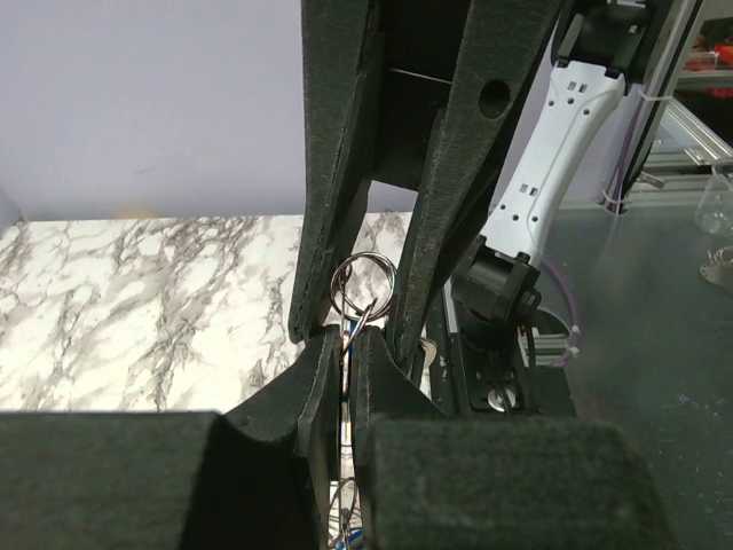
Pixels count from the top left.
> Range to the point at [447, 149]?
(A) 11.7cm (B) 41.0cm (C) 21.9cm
(A)
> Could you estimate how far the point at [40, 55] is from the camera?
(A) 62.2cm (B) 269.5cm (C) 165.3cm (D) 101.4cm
(A)
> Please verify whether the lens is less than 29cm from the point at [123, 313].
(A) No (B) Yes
(A)
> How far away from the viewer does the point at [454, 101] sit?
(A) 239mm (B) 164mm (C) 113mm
(C)
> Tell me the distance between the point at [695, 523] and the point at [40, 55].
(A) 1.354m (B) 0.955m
(B)
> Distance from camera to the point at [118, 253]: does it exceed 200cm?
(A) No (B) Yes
(A)
